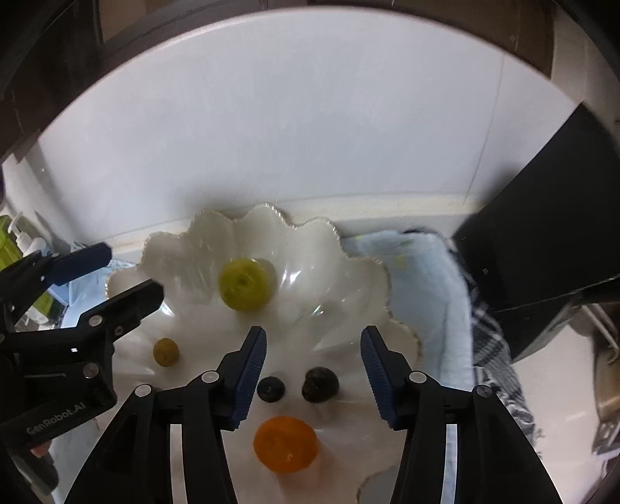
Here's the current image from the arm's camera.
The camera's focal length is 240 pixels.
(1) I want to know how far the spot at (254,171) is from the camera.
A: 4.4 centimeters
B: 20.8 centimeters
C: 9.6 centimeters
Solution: B
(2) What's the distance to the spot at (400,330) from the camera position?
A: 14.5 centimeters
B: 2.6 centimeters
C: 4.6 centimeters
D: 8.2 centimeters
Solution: A
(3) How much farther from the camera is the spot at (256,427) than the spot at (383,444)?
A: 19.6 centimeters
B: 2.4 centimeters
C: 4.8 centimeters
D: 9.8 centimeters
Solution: C
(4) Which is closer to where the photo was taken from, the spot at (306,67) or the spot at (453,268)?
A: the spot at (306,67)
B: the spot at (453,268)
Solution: A
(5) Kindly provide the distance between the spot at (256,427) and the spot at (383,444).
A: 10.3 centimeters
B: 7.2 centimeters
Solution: A
